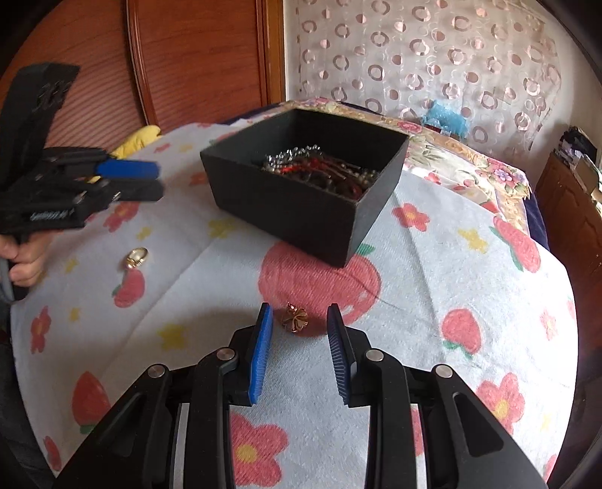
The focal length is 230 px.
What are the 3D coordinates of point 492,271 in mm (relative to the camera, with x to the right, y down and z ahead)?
(163, 15, 145)

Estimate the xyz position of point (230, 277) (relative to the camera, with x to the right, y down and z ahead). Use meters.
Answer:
(-0.047, 0.016, 0.152)

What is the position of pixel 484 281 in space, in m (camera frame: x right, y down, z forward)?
(0.146, 0.022, 0.140)

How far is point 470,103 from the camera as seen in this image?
1.14 meters

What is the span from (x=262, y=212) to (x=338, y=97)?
2133mm

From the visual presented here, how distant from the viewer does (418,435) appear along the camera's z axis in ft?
0.28

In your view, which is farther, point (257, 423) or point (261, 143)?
point (261, 143)

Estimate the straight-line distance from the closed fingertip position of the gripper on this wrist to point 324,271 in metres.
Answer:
0.04

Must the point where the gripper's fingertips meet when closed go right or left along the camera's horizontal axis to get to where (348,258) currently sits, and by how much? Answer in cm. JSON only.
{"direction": "right", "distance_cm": 3.1}

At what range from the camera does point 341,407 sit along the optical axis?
9.9 cm

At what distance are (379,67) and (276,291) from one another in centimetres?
204.7

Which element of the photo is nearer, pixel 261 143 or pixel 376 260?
pixel 376 260

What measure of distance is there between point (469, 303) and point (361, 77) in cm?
207.3

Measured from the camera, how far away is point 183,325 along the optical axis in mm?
129

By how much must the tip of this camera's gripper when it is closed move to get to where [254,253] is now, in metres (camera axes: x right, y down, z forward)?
(-0.033, -0.036, 0.034)

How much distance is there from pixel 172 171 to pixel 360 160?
22.7 centimetres

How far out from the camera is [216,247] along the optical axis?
0.17m

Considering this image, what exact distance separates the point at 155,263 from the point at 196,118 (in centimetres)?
98.9

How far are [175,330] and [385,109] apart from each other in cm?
210.7

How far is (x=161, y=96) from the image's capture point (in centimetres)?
63.5

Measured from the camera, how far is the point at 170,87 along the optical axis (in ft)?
2.12

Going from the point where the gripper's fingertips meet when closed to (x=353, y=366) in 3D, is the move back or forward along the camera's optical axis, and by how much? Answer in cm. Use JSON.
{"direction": "back", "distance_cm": 5.9}

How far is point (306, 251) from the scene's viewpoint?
161mm

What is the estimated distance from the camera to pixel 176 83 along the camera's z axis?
25.82 inches

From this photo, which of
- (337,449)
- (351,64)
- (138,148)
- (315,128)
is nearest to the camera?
(337,449)

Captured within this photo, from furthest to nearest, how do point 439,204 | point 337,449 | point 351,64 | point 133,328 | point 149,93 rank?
point 351,64 > point 149,93 > point 439,204 > point 133,328 > point 337,449

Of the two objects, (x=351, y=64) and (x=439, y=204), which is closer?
(x=439, y=204)
